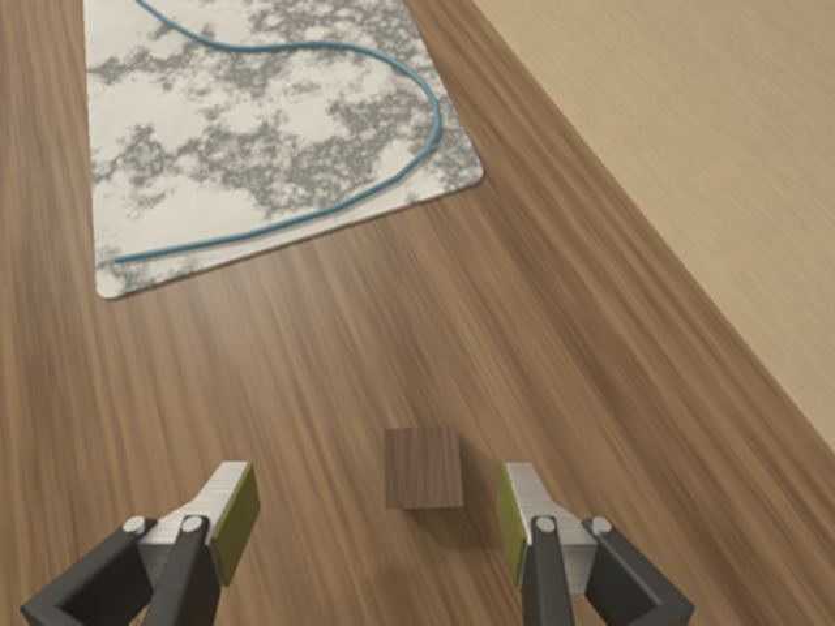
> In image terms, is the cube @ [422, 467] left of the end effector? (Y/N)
N
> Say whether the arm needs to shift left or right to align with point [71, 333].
left
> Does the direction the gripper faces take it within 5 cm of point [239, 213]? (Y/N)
N
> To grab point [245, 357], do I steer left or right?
left
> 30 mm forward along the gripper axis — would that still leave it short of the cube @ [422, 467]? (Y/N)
N
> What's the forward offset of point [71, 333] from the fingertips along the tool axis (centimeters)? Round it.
10
